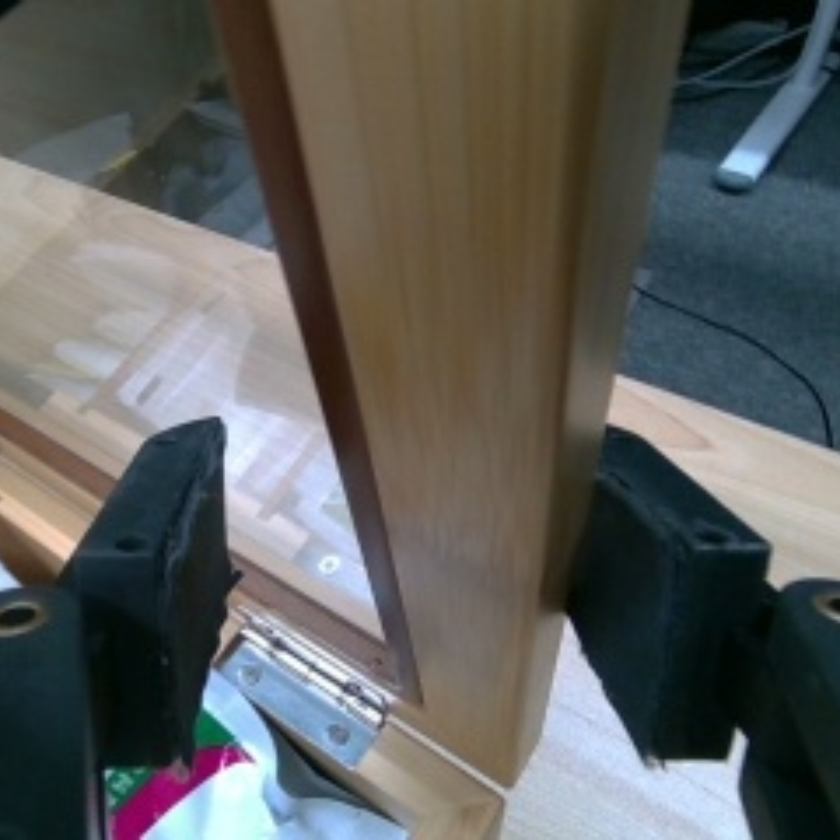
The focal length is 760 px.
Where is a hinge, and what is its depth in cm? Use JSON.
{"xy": [285, 673], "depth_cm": 16.5}
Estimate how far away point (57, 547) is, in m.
0.193
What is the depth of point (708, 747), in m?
0.074
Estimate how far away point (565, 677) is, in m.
0.228
